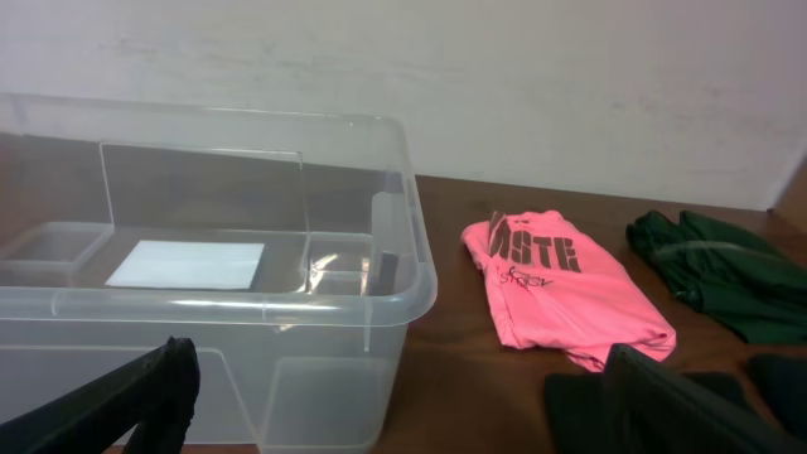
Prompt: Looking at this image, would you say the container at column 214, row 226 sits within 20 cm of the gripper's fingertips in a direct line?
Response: no

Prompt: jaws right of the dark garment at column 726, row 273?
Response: no

